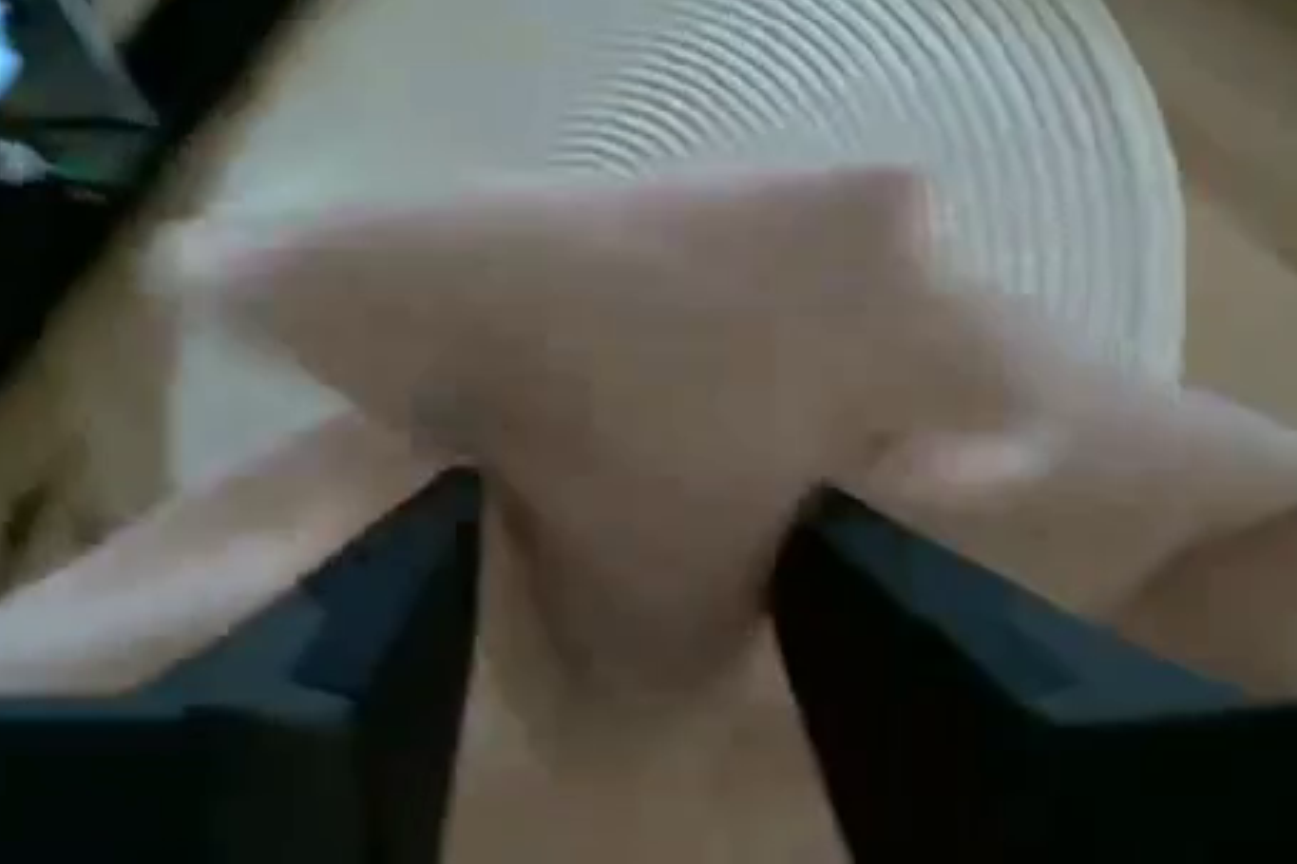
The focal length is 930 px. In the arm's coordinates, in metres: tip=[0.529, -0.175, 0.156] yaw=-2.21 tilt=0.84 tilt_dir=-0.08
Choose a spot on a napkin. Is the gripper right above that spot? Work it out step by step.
Napkin: pixel (634, 508)
Going straight down, the gripper lands at: (639, 513)
Gap right in the image ≈ 0.001 m
Gap up in the image ≈ 0.000 m
Image right, in the arm's axes = (cos(yaw), sin(yaw)) = (cos(-2.21), sin(-2.21)) = (-0.597, -0.803)
Image up, in the arm's axes = (-sin(yaw), cos(yaw)) = (0.803, -0.597)
Move = gap right × image right + gap up × image up = 0.001 × (-0.597, -0.803) + 0.000 × (0.803, -0.597) = (-0.001, -0.001) m
Goal = tip + move = (0.529, -0.175) + (-0.001, -0.001) = (0.528, -0.176) m
Distance to move = √((-0.001)² + (-0.001)²) = 0.001 m
Lined up (within 0.02 m)? 0.001 < 0.02, so yes
